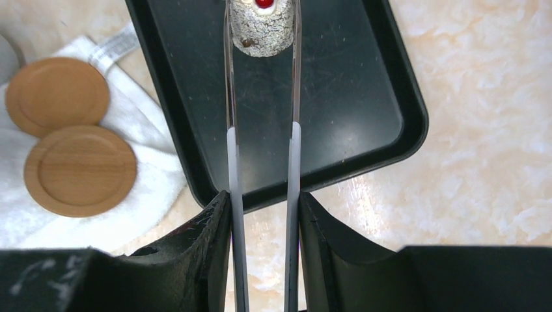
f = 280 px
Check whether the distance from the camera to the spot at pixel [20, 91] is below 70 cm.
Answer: yes
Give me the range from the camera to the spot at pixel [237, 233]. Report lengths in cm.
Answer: It's about 12.9 cm away.
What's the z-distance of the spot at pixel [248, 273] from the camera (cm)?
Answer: That's 30.2 cm.
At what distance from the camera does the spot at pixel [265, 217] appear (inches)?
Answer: I'd estimate 11.8 in.
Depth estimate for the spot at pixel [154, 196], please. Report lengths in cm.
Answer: Maybe 28.9 cm.
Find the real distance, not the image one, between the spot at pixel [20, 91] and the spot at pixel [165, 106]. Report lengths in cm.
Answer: 14.5 cm or so.
